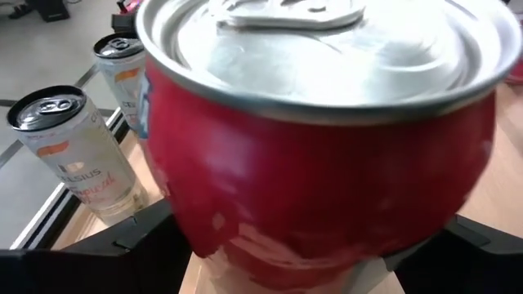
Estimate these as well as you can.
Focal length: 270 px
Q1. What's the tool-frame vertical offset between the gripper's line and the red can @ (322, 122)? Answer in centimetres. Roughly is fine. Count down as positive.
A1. -4

